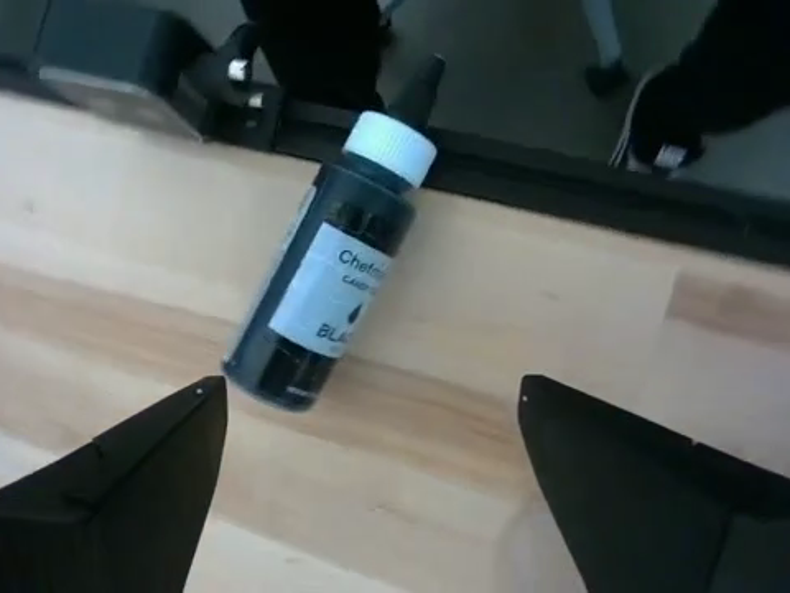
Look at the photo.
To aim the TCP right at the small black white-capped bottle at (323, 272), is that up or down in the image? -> Pointing the TCP at the small black white-capped bottle at (323, 272) means moving it in the image up.
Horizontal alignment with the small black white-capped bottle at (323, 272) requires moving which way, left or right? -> Measured against the claw, the small black white-capped bottle at (323, 272) lies left.
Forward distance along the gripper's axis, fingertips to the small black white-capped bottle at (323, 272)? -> Ignoring sideways offset, the small black white-capped bottle at (323, 272) is ahead of the fingertips along the approach axis by 0.052 m.
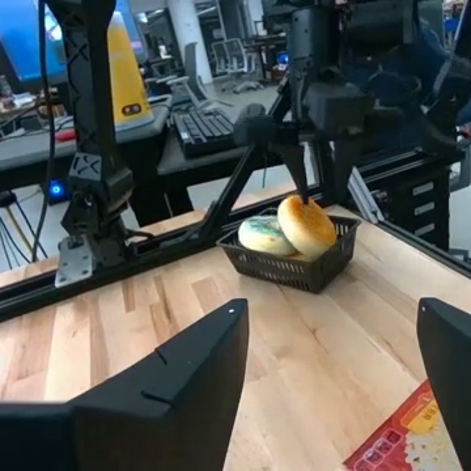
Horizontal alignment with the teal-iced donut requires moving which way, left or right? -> Measured against the claw, the teal-iced donut lies left.
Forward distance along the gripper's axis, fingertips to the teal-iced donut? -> Ignoring sideways offset, the teal-iced donut is ahead of the fingertips along the approach axis by 0.373 m.
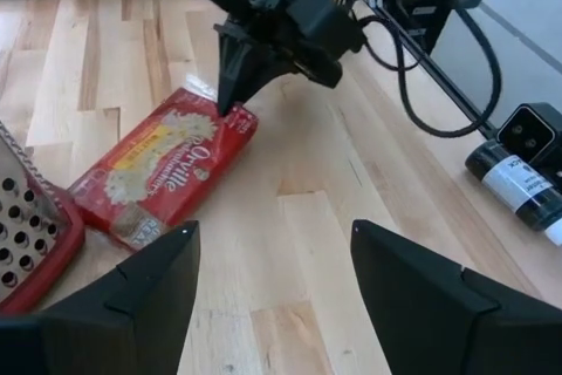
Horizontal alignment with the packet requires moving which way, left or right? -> Measured against the claw, the packet lies left.
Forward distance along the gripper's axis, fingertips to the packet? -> Ignoring sideways offset, the packet is ahead of the fingertips along the approach axis by 0.196 m.
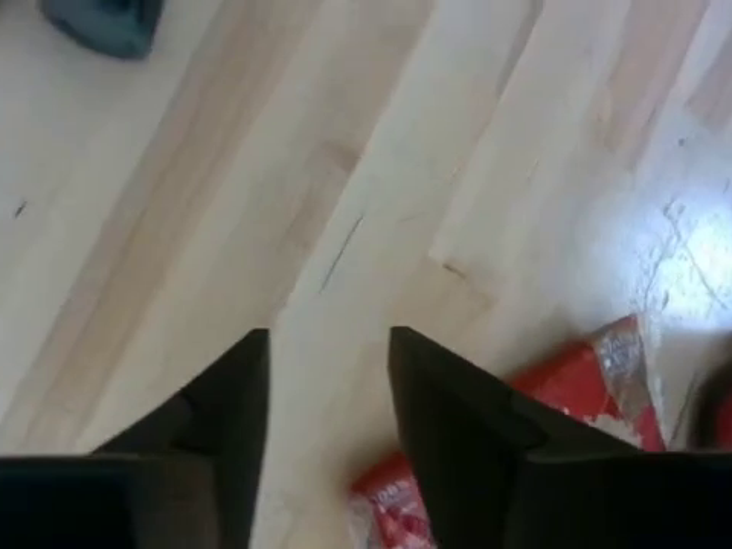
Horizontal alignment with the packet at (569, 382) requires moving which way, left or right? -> Measured against the claw, the packet at (569, 382) lies right.
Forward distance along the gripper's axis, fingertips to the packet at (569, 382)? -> Ignoring sideways offset, the packet at (569, 382) is ahead of the fingertips along the approach axis by 0.090 m.
